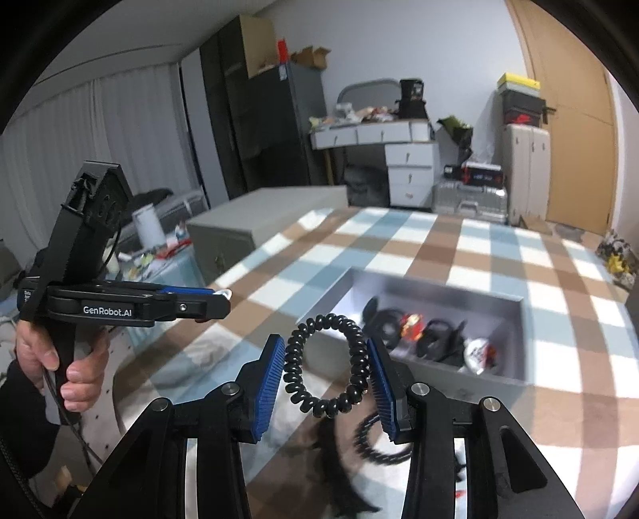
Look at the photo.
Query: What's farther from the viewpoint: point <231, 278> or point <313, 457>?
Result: point <231, 278>
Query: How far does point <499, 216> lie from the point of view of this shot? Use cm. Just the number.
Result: 113.4
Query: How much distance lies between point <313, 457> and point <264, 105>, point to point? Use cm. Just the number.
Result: 238.0
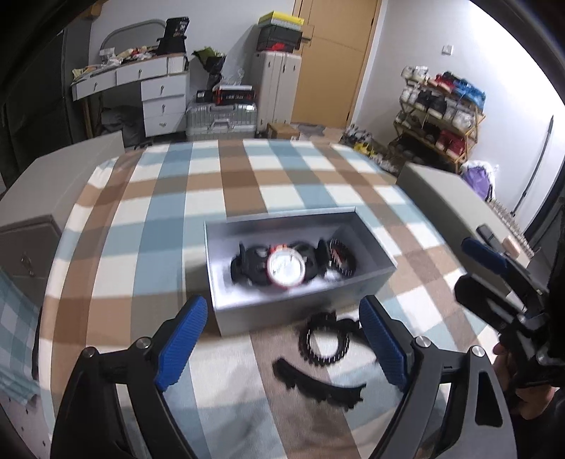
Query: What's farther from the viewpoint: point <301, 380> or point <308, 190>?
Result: point <308, 190>
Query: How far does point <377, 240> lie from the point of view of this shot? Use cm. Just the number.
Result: 22.8
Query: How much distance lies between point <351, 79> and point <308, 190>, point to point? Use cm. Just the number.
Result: 226.9
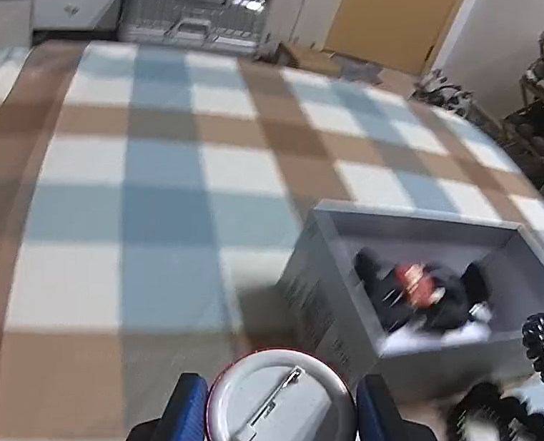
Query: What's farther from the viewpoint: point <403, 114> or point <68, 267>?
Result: point <403, 114>
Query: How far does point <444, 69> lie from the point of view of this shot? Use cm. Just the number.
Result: 241.2
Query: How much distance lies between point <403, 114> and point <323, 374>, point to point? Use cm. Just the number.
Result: 53.9
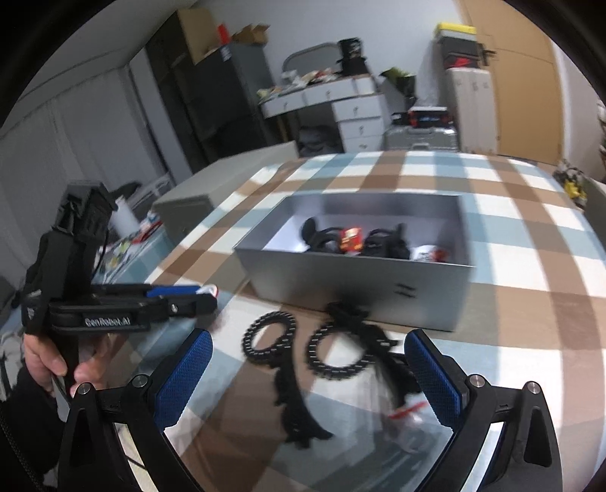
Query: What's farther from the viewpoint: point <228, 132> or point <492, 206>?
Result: point <228, 132>
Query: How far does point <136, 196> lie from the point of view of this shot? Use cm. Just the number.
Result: 136.3
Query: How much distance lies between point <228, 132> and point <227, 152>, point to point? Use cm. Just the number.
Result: 23.7
